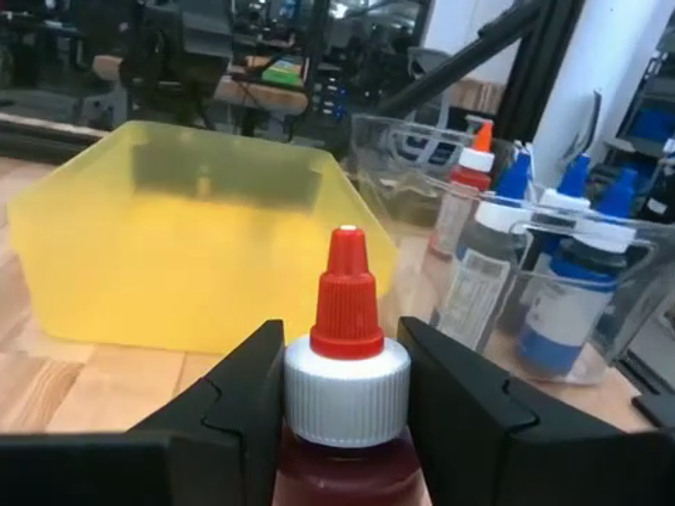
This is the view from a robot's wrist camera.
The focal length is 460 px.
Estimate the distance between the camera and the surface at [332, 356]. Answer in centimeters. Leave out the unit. 9.0
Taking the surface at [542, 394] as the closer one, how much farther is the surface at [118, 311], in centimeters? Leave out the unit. 14.5
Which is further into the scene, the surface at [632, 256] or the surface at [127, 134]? surface at [127, 134]
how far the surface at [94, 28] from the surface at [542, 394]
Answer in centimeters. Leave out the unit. 451.8
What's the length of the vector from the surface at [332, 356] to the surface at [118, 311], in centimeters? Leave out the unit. 16.5
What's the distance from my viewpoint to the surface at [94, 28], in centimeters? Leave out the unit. 363.0
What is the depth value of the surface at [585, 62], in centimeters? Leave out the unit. 370.4
